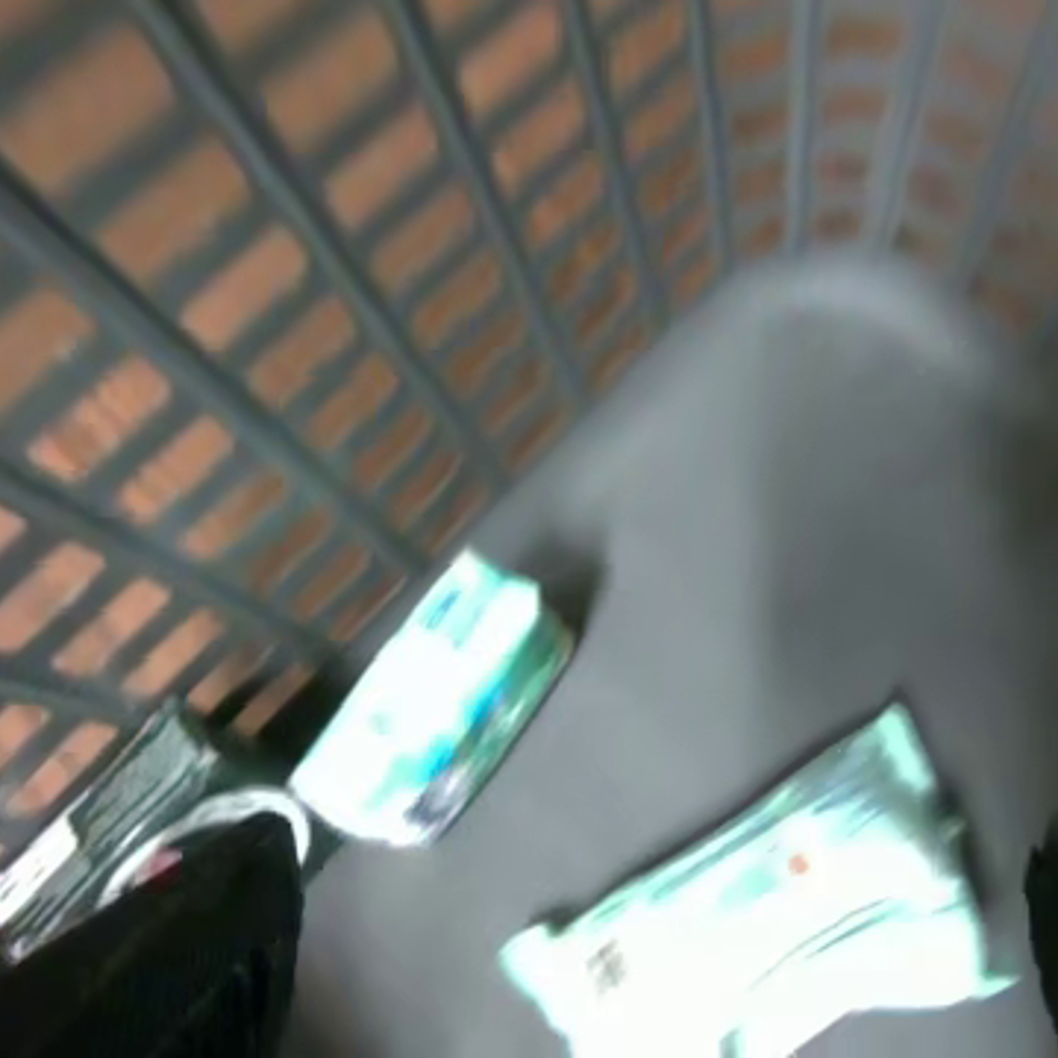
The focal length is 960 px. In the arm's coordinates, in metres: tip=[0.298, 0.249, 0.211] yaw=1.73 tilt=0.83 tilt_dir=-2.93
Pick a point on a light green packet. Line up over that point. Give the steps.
Light green packet: pixel (806, 924)
Going straight down, the gripper lands at: (692, 888)
Offset right in the image ≈ 0.030 m
Offset up in the image ≈ -0.009 m
Image right, in the arm's axes = (cos(yaw), sin(yaw)) = (cos(1.73), sin(1.73)) = (-0.159, 0.987)
Image up, in the arm's axes = (-sin(yaw), cos(yaw)) = (-0.987, -0.159)
Move = offset right × image right + offset up × image up = 0.030 × (-0.159, 0.987) + (-0.009) × (-0.987, -0.159) = (0.004, 0.031) m
Goal = tip + move = (0.298, 0.249) + (0.004, 0.031) = (0.302, 0.280) m
Length of the move = √(0.004² + 0.031²) = 0.031 m
Lined up to begin with (within 0.02 m)? 0.031 ≥ 0.02, so no
